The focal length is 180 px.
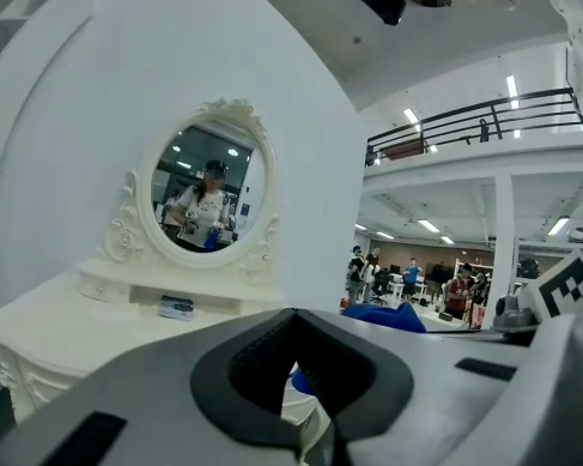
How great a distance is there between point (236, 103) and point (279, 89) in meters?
0.295

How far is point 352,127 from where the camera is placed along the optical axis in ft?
3.659

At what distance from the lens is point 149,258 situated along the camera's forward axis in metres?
0.548

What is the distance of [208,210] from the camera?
0.687 metres

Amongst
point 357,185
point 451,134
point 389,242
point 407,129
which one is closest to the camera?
point 357,185

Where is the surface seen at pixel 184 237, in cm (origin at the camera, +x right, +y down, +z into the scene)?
(-40.7, 2.2, 63.9)

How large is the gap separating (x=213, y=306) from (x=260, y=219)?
395 millimetres

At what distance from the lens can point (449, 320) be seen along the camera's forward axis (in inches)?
84.58

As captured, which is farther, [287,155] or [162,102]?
[287,155]

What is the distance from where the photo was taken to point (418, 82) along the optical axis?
110.70 inches

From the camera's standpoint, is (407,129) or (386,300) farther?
(386,300)

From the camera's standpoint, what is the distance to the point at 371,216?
4.910 m

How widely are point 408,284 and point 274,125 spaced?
6302 millimetres

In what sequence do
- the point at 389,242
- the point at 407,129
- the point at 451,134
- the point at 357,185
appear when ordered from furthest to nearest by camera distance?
the point at 389,242 > the point at 407,129 > the point at 451,134 > the point at 357,185

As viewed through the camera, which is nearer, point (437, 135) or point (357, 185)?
point (357, 185)

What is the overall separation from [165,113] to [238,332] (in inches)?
31.79

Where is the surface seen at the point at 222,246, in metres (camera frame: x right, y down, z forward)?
(-0.285, 0.056, 0.720)

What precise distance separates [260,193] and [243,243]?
237 mm

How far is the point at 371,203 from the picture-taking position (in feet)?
13.351

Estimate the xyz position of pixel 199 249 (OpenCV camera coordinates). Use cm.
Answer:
(-36.1, 6.8, 67.0)

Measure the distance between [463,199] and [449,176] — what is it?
1.505 m

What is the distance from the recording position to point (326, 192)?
988 mm

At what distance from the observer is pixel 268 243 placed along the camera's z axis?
794 millimetres
